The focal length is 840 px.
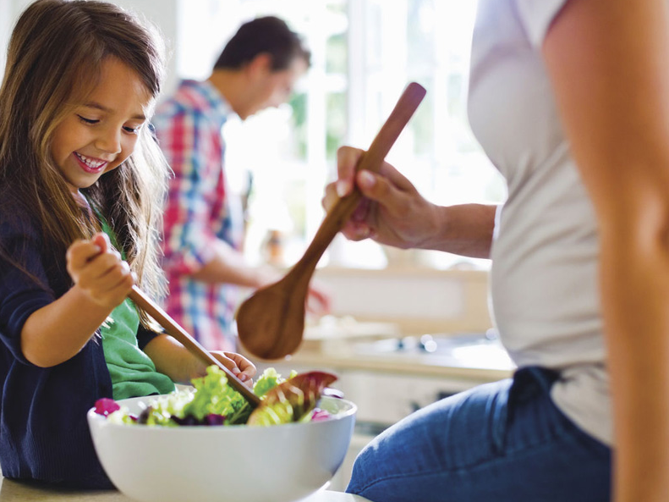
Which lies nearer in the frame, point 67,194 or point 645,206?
point 645,206

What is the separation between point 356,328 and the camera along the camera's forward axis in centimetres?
284

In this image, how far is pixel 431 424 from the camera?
2.39 feet

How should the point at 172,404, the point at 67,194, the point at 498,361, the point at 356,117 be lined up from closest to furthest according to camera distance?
1. the point at 172,404
2. the point at 67,194
3. the point at 498,361
4. the point at 356,117

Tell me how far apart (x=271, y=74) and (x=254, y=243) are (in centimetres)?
128

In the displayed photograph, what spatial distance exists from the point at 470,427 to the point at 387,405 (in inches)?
68.0

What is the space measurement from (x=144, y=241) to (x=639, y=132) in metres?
0.84

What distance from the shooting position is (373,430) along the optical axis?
2.44 meters

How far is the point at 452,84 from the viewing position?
337 centimetres

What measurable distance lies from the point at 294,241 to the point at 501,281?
3086mm

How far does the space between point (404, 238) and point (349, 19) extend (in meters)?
2.73

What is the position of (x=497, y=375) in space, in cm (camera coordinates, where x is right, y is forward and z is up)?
(42, 215, -32)

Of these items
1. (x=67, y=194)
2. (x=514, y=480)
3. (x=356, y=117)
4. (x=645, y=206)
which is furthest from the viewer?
(x=356, y=117)

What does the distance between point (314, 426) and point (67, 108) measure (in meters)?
0.57

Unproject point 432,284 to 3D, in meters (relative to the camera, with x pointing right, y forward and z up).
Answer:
(0.37, 3.18, -0.13)

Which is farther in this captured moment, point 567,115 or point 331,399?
point 331,399

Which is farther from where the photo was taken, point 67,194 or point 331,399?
point 67,194

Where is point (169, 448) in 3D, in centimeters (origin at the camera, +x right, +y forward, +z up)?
(-13, 67, -16)

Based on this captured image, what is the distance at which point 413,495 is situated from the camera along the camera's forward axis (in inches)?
30.1

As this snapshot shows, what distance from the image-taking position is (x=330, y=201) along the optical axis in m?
0.84

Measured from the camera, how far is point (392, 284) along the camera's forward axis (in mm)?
3274

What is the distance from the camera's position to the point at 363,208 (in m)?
0.90

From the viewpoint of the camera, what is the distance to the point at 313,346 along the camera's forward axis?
8.77ft
